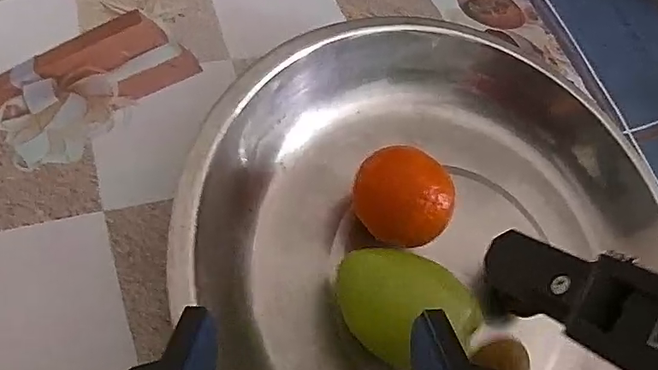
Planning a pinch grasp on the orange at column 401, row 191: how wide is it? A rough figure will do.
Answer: Maybe 0.04 metres.
